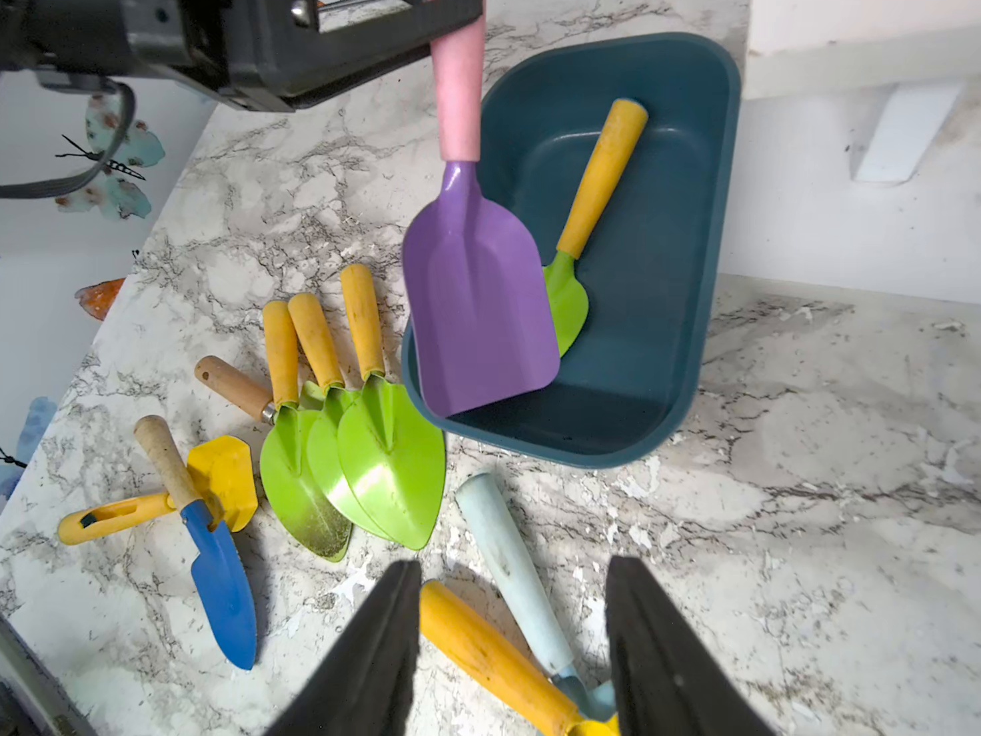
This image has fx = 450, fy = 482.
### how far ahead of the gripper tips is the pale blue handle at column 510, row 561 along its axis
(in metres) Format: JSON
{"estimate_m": 0.107}

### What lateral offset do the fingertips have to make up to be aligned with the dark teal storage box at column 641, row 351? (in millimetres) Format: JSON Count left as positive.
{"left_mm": -84}

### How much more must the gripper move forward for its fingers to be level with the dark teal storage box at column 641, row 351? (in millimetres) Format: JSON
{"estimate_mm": 179}

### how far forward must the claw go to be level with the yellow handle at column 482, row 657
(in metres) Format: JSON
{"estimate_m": 0.074}

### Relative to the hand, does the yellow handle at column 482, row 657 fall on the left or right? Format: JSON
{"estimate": "left"}

